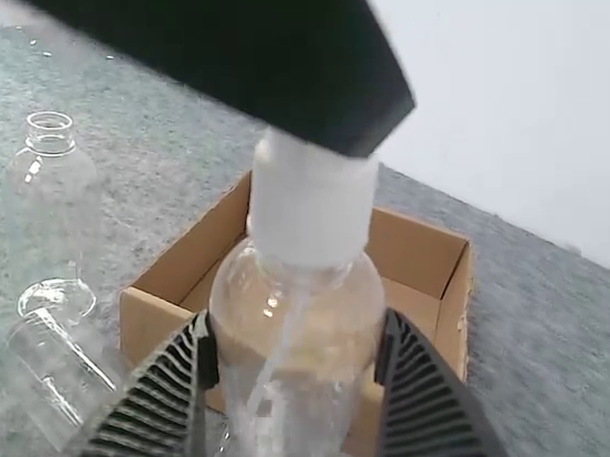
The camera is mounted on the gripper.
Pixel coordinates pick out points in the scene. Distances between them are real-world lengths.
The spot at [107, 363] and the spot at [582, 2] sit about 43.7cm from each other.
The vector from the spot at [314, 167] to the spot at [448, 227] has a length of 41.7cm.
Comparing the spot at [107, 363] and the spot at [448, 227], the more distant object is the spot at [448, 227].
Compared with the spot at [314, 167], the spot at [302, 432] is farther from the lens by 5.0cm.
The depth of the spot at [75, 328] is 27.4cm.
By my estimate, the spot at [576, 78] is 42.7cm from the camera.
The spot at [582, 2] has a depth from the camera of 39.8cm.
